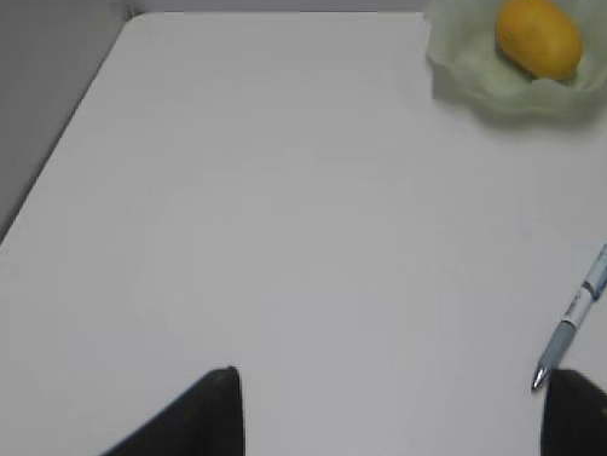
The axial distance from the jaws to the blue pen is 268 mm.
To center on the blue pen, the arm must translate right.
